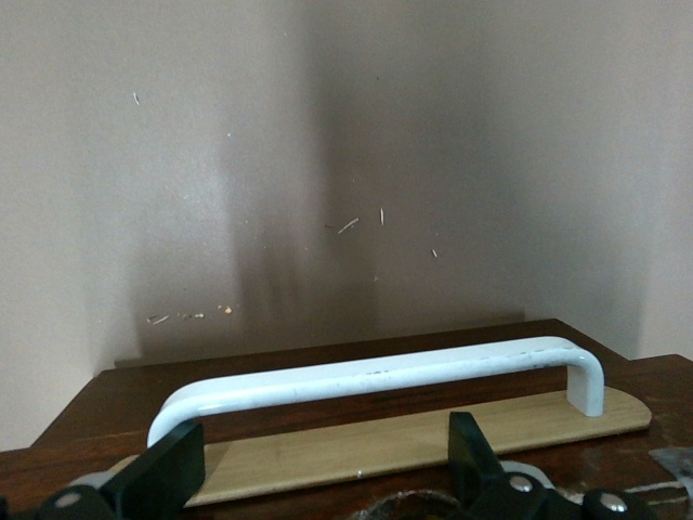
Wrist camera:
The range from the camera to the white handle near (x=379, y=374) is 14.8 centimetres.
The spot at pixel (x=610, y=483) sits 15.1 centimetres from the camera.
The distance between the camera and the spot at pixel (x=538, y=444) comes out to 16.3 centimetres.
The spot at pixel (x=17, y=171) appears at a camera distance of 24.8 centimetres.
